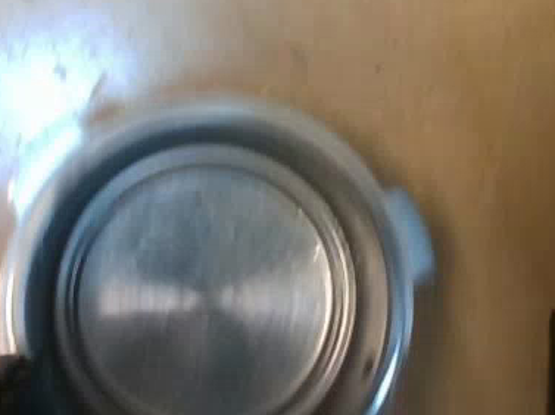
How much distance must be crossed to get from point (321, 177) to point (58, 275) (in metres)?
0.050

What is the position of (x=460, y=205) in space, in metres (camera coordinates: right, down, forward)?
(0.035, 0.000, 0.171)

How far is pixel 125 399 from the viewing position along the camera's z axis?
160 mm

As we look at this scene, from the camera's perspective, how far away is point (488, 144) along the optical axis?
169 millimetres

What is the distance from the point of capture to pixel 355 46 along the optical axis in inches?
6.40

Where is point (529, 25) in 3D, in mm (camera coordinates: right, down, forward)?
(46, -34, 166)

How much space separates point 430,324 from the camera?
175 millimetres

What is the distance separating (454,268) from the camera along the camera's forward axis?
17.3 cm

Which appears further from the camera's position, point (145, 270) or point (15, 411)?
point (145, 270)

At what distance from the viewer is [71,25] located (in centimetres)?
15.6

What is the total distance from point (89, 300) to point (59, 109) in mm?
34

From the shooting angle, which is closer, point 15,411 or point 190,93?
point 15,411

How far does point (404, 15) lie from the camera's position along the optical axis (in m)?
0.163

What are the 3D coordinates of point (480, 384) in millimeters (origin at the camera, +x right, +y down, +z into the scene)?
(40, 35, 178)

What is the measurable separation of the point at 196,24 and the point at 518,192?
6.9 cm

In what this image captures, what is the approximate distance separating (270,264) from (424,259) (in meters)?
0.030

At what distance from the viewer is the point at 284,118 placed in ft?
0.518

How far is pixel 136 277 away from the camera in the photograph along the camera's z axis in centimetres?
16.2

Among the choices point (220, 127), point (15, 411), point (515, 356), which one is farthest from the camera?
point (515, 356)

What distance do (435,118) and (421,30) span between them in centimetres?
1.6

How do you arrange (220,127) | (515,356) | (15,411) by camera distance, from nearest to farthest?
1. (15,411)
2. (220,127)
3. (515,356)

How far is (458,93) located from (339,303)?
4.5 cm

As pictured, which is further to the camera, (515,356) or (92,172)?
(515,356)
